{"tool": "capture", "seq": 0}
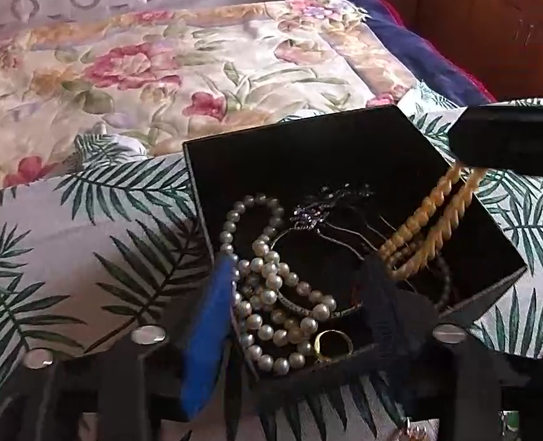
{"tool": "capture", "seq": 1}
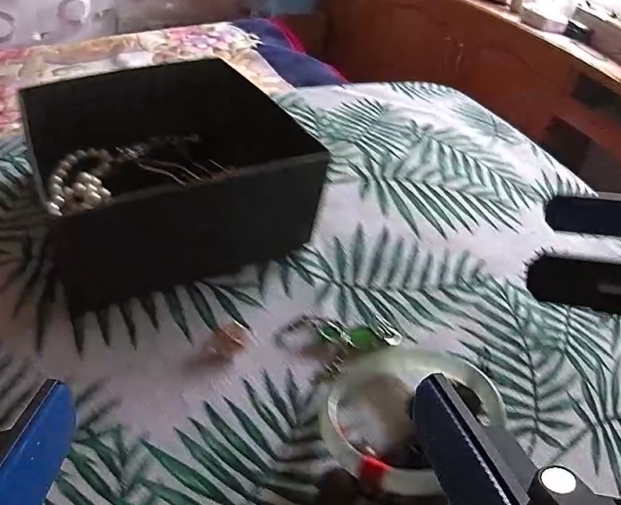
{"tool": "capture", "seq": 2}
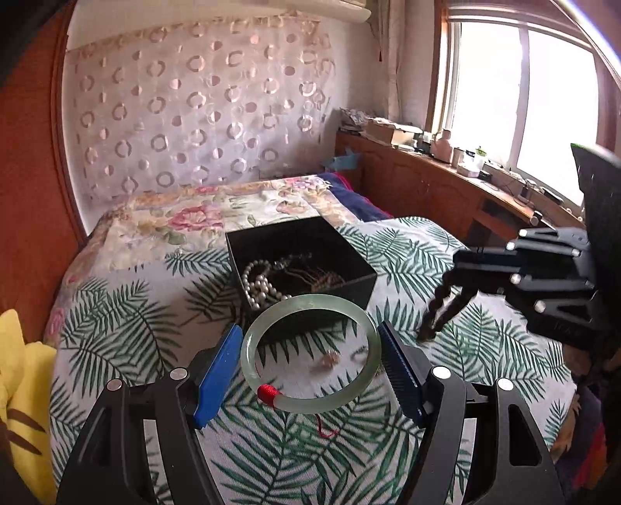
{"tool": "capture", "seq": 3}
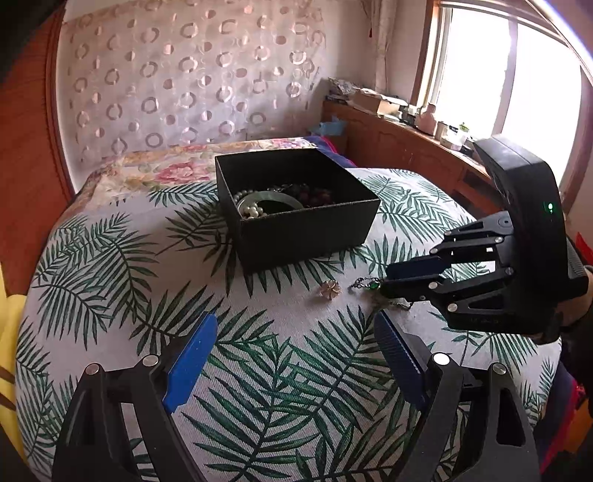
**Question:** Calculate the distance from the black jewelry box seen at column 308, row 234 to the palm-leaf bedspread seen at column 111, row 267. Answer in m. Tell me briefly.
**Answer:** 0.19 metres

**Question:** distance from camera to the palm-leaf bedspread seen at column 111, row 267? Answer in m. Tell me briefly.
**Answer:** Close to 0.17 metres.

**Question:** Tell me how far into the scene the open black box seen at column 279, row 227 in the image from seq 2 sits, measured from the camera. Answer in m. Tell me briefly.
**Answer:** About 0.29 metres from the camera.

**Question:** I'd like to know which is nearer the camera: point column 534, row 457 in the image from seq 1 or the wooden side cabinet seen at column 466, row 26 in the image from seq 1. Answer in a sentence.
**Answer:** It looks like point column 534, row 457 in the image from seq 1 is nearer.

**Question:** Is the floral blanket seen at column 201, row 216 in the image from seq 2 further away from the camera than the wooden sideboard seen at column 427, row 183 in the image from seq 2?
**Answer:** no

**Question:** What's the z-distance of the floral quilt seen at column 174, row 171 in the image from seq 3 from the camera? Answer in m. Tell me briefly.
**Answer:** Close to 0.91 metres.

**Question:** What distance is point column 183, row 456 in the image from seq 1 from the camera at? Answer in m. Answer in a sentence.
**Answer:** Its depth is about 0.16 metres.

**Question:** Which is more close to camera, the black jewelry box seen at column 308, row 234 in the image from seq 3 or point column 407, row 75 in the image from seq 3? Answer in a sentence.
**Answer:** The black jewelry box seen at column 308, row 234 in the image from seq 3 sits closer.

